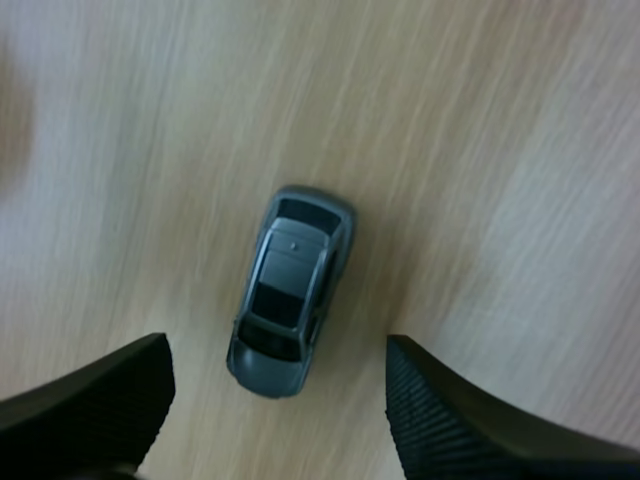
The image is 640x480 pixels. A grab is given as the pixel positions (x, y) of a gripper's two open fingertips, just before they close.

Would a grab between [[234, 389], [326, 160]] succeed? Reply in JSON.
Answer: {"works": true}

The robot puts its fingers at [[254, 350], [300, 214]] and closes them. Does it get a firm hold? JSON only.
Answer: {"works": false, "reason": "too_narrow"}

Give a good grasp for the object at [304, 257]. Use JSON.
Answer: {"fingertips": [[222, 268], [363, 319]]}

